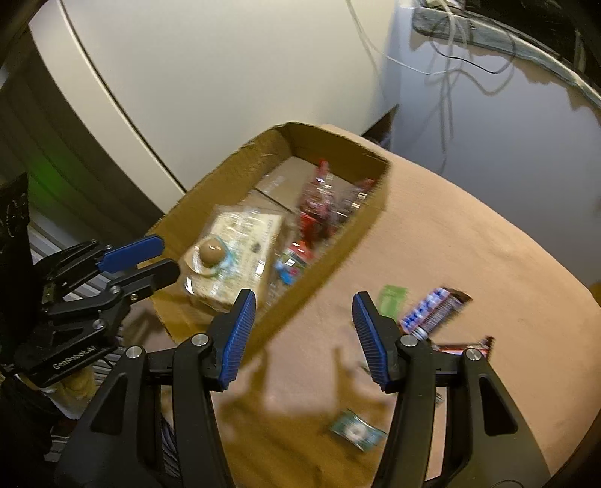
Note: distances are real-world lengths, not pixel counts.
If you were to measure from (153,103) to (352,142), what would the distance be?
22.7 centimetres

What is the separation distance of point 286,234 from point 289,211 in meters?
0.037

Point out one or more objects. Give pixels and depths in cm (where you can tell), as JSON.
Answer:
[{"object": "tan table", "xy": [469, 244], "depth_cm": 20.8}, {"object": "dark bar", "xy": [460, 348], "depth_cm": 15.2}, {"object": "blue-white bar", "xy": [428, 311], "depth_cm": 17.0}, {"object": "large pale clear-wrapped packet", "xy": [240, 240]}, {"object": "teal sachet", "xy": [357, 433], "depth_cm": 14.5}]

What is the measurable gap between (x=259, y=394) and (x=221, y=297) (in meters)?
0.101

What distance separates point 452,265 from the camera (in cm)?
20.3

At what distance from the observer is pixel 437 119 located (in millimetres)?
521

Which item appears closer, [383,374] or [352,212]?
[383,374]

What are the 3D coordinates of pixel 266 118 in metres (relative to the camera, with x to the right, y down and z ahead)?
(-0.051, -0.182, 0.317)

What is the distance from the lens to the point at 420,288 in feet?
0.662

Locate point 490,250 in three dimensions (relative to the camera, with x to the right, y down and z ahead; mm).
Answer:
(213, 14, 196)

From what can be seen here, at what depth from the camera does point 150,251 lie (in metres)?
0.155

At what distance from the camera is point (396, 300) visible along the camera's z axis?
0.196m

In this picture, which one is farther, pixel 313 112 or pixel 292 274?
pixel 313 112

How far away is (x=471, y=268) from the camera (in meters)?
0.195

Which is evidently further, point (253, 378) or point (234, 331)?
point (253, 378)

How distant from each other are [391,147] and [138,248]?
81.9 cm

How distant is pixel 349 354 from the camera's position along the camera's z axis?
0.188 meters

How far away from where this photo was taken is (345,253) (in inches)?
9.03
